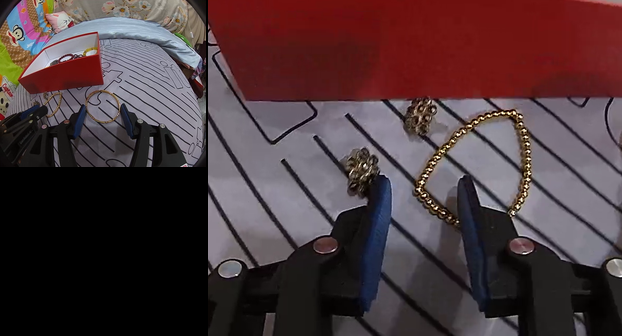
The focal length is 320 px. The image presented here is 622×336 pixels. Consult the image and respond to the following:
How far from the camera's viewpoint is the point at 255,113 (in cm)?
14.2

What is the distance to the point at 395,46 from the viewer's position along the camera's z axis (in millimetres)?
117

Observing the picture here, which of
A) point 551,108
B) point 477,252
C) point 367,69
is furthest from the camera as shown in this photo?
point 551,108

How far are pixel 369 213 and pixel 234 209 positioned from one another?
0.227 ft

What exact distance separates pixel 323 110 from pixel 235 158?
0.158 feet

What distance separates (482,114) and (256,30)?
10.7 cm

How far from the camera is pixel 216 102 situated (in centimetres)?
14.2

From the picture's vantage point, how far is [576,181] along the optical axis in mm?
141

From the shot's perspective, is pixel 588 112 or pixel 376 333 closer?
pixel 376 333

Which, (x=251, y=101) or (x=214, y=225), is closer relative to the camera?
(x=214, y=225)

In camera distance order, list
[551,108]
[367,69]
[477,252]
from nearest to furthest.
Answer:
[477,252] → [367,69] → [551,108]

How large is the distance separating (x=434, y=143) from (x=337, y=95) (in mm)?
51

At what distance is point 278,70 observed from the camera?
4.95 inches

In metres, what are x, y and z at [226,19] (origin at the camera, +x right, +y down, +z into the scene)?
(-0.072, -0.052, 0.096)

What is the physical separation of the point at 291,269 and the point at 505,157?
0.105 meters

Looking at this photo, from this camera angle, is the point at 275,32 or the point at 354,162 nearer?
the point at 275,32

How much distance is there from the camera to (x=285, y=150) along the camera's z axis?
137 mm

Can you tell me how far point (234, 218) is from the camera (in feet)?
0.400

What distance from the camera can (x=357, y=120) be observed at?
146 millimetres

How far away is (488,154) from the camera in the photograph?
0.144 meters

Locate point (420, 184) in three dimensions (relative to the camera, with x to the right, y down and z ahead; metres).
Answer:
(0.002, 0.007, 0.135)

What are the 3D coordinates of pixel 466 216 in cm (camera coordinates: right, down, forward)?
(1.6, 1.6, 10.4)
